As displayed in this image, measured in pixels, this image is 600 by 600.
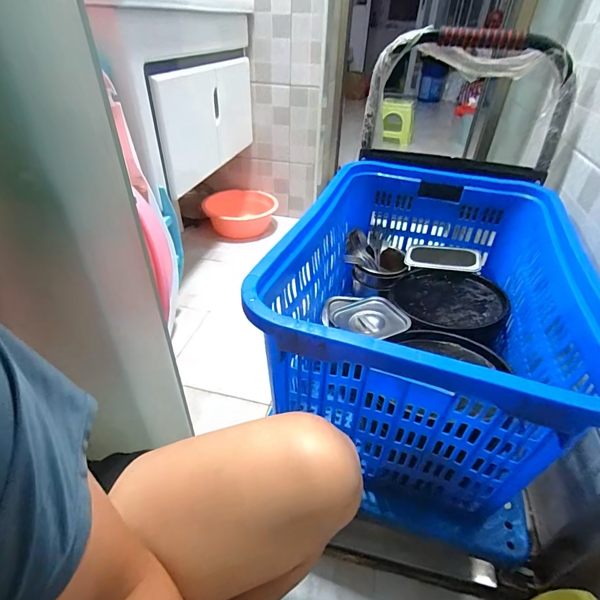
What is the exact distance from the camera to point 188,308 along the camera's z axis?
1.191 metres

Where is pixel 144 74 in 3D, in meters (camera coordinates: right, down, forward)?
(-0.377, -0.547, 0.883)

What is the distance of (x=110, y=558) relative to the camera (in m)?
0.270

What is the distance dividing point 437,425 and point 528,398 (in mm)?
148

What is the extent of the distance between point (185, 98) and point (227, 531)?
1077 millimetres

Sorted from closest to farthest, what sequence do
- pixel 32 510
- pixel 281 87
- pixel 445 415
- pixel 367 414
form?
pixel 32 510
pixel 445 415
pixel 367 414
pixel 281 87

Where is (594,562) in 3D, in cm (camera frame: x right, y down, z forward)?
(41.5, 36.9, 51.3)

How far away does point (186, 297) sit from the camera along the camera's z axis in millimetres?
1256

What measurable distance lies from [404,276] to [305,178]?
0.901m

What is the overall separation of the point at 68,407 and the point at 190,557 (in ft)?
0.593

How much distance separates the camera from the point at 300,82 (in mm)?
1374

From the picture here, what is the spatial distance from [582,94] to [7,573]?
1.184 meters

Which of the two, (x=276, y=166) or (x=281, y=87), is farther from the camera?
(x=276, y=166)

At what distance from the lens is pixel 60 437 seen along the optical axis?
0.251 metres

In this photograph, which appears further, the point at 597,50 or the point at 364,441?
the point at 597,50

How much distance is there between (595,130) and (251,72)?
1121 mm

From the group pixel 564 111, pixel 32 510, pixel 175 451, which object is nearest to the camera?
pixel 32 510

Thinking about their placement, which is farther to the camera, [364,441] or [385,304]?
[385,304]

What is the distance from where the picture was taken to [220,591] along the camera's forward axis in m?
0.344

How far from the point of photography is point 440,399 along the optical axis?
433 millimetres

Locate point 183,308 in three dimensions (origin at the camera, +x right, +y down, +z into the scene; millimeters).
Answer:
(-379, 29, 1185)

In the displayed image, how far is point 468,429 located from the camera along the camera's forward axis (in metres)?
0.452

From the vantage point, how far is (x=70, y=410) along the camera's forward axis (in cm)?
27.2
